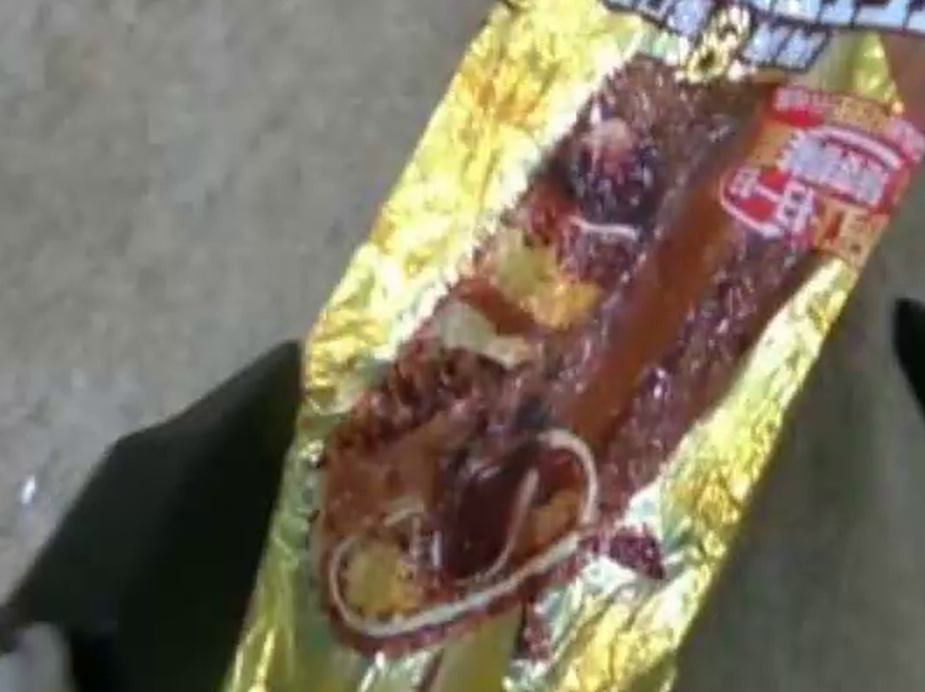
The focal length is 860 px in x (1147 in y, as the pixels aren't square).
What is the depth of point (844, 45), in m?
0.13
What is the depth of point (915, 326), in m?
0.13
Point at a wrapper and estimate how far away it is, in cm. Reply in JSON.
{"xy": [561, 354], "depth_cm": 13.0}
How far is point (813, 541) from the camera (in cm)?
13.3
